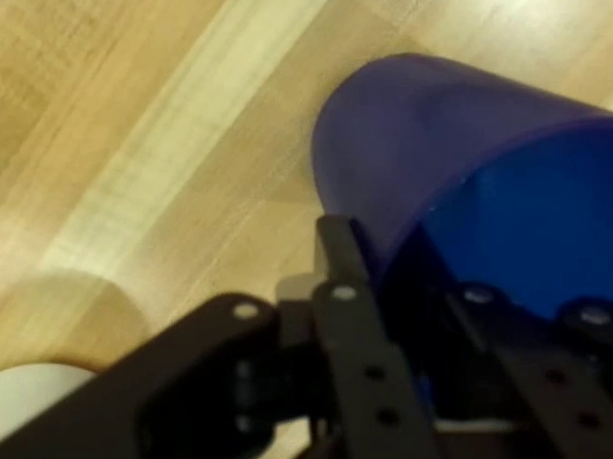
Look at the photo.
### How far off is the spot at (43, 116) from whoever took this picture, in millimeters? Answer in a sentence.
The range from the camera to the spot at (43, 116) is 218 mm.

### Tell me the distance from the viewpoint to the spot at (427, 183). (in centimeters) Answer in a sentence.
Relative to the camera, the spot at (427, 183) sits at a depth of 14.2 cm.

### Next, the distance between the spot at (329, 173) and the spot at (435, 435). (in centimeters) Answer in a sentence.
The straight-line distance between the spot at (329, 173) and the spot at (435, 435) is 12.1 cm.

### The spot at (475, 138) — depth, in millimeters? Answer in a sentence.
The camera sees the spot at (475, 138) at a depth of 144 mm.

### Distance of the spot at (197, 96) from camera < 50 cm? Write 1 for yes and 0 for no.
1

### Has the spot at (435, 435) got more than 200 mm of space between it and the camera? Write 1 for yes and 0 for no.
0

